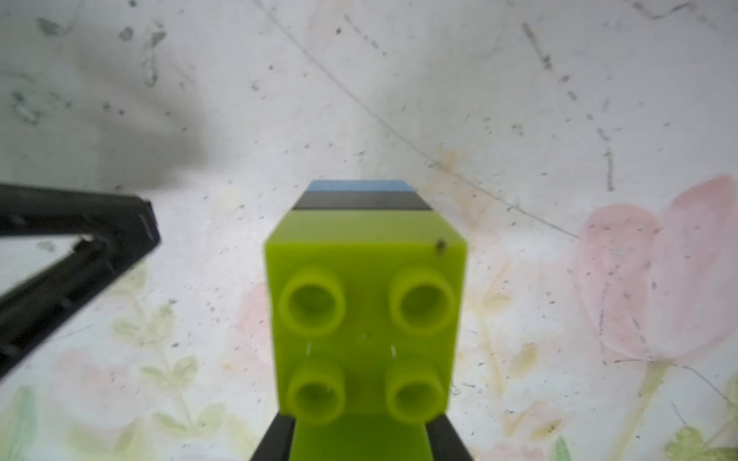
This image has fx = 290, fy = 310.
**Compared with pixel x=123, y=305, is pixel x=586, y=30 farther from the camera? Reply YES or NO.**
NO

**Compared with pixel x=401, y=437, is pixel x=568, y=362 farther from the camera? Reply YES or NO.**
YES

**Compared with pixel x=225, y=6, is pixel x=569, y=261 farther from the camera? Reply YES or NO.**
YES

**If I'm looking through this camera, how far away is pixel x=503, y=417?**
About 7.5 inches from the camera.

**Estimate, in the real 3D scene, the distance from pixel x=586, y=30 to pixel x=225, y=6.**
I get 5.7 inches.

